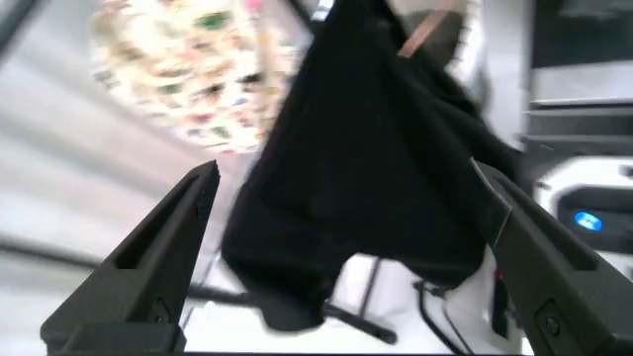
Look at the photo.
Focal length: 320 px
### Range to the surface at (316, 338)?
1.168m.

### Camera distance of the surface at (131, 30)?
0.565m.

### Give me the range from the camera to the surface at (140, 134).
1.172m.

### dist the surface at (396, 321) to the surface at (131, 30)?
1.075m.

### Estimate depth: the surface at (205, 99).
0.669m.

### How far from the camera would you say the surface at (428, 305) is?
1.019m.

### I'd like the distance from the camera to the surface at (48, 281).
0.996m.

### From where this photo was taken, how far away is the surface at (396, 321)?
1.067m.

